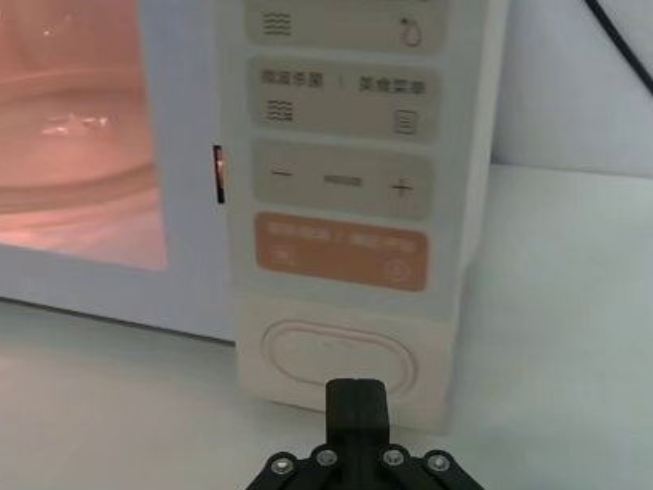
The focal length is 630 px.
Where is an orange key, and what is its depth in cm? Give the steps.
Pixel: (339, 252)
Endpoints: (256, 238), (427, 263)
Size in the image = √((427 - 256)² + (263 - 238)²) = 173 px
Actual size ≈ 5.9 cm
Depth = focal length · actual size / size in the image = 630 · 5.9 / 173 = 21.5 cm
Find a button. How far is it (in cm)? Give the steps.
Pixel: (339, 355)
Endpoints: (263, 347), (418, 369)
Size in the image = √((418 - 263)² + (369 - 347)²) = 157 px
Actual size ≈ 5.9 cm
Depth = focal length · actual size / size in the image = 630 · 5.9 / 157 = 23.7 cm
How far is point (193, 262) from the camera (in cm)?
25.7
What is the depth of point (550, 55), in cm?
46.2
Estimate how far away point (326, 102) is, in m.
0.190
